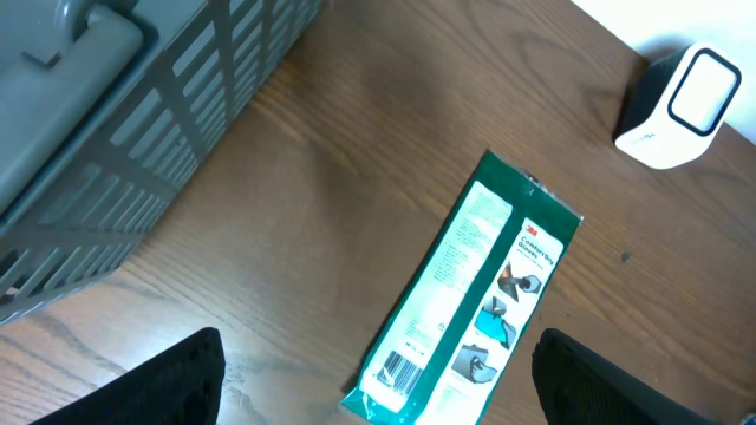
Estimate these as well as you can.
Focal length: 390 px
Input: Do you know how far the fingertips are from the green package seen at (444, 346)? Measure in meters. Digits only.
Output: 0.30
Input: How far away from the fingertips is the grey basket seen at (90, 184)? Measure in meters. Digits only.
Output: 0.13
